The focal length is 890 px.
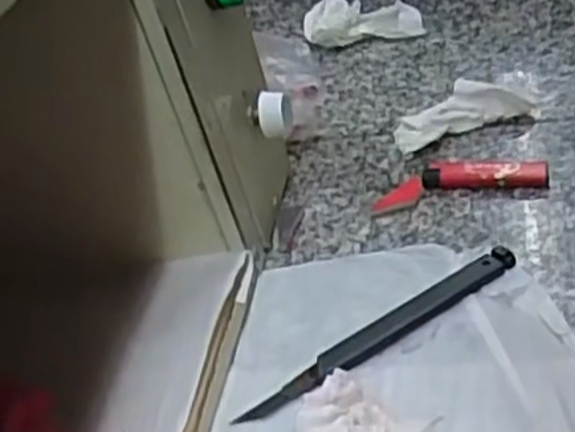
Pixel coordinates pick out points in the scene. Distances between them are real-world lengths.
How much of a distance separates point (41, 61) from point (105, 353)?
0.150 m

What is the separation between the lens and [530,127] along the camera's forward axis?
1.977 feet

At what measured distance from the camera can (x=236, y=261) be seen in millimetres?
496

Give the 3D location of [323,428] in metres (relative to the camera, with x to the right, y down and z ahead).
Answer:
(0.016, 0.093, 0.391)

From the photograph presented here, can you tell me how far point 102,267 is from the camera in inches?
20.66

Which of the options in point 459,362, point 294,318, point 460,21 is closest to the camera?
point 459,362

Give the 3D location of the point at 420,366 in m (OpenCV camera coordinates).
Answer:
(0.066, 0.074, 0.436)

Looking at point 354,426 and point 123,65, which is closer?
point 354,426

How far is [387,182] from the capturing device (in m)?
0.577

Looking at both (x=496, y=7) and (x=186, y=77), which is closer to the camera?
(x=186, y=77)

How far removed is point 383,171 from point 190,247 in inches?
5.74

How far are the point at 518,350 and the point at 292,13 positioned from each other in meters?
0.510

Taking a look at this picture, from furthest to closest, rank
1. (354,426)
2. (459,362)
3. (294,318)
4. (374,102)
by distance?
(374,102), (294,318), (459,362), (354,426)

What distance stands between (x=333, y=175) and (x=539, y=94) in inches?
6.81

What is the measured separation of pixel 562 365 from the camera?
0.410 metres

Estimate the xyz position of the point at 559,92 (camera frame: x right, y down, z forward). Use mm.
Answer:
(202, -93, 645)

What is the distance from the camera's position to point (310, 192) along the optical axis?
58.2 centimetres

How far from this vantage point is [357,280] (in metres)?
0.497

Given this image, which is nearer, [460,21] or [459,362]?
[459,362]

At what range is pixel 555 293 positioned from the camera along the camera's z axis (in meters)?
0.456

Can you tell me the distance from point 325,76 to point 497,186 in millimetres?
233

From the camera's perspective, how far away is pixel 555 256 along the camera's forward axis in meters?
0.482

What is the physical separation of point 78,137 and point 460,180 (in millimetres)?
222
